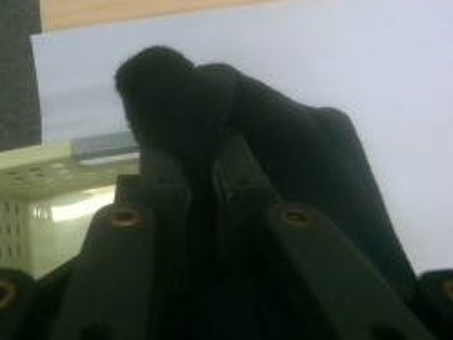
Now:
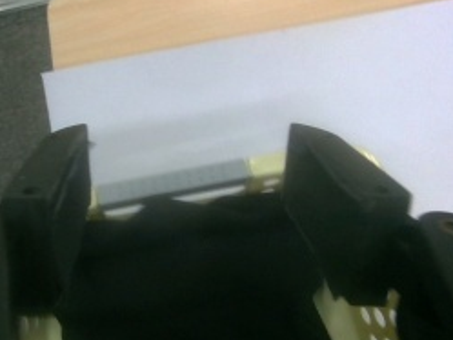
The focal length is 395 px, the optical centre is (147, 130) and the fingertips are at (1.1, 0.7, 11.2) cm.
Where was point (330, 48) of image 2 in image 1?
[295, 24]
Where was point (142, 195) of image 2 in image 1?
[120, 147]
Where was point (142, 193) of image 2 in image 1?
[121, 146]
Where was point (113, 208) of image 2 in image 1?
[90, 158]
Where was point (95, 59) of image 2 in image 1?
[81, 23]
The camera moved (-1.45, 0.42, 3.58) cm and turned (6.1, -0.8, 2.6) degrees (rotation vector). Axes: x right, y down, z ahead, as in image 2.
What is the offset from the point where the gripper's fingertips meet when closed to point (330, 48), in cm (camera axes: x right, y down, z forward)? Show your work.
Match in image 1: (295, 24)
Lens distortion: small
Corrected for the turn = (295, 24) rotated by (-6.1, 0.8, -2.6) degrees = (294, 61)
Parallax in x = 294 - 330 = -36 px
Pixels from centre = 294 - 147 = 147 px
Depth = (focal length * move right - pixels from centre * move ahead) / parallax = (395 * (-1.45) - 147 * 3.58) / (-36) = (-572.75 - 526.26) / (-36) = -1099.01 / (-36) = 30.5 cm
Right of the camera = (x - centre x) * depth / focal length = (330 - 147) * 30.5 / 395 = 14.1 cm
Down from the camera = (y - centre y) * depth / focal length = (48 - 130) * 30.5 / 395 = -6.3 cm
Offset = (right, down, depth) - fingertips = (14.1, -6.3, 30.5) - (1.1, 0.7, 11.2) = (13.0, -7.0, 19.3) cm
Between the fingers? no
